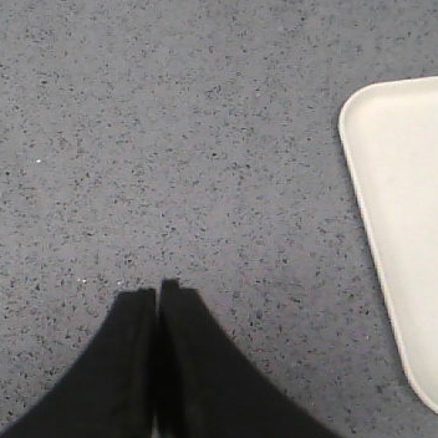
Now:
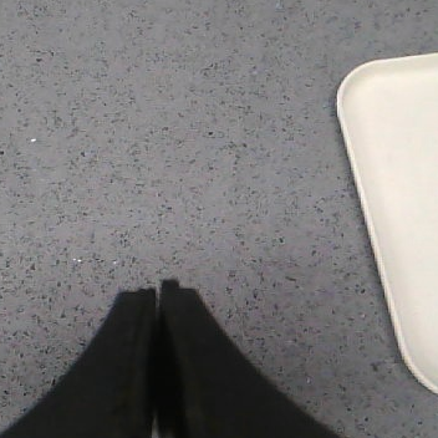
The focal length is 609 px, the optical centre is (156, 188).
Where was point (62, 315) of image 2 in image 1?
[67, 335]
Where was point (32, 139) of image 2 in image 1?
[38, 160]
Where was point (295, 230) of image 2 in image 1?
[299, 251]
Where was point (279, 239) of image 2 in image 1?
[283, 260]
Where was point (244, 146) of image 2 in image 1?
[248, 167]
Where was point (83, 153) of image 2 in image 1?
[88, 174]
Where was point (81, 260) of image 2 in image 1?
[85, 280]
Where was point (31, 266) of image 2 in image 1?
[36, 287]
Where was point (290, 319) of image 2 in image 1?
[294, 340]
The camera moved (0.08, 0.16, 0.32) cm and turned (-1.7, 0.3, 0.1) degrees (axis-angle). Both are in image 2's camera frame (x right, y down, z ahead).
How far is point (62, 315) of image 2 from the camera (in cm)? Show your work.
Match in image 1: (67, 335)
Lens distortion: small
Corrected for the turn = (67, 335) rotated by (1.7, -0.3, -0.1) degrees = (65, 316)
Shift in x = 65 - 62 = 3 px, too small to triangulate
Depth by eye ≈ 37.0 cm
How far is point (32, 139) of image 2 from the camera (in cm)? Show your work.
Match in image 1: (38, 160)
Lens distortion: small
Corrected for the turn = (38, 160) rotated by (1.7, -0.3, -0.1) degrees = (34, 142)
Shift in y = 142 - 139 = 3 px, too small to triangulate
Depth by eye ≈ 42.3 cm
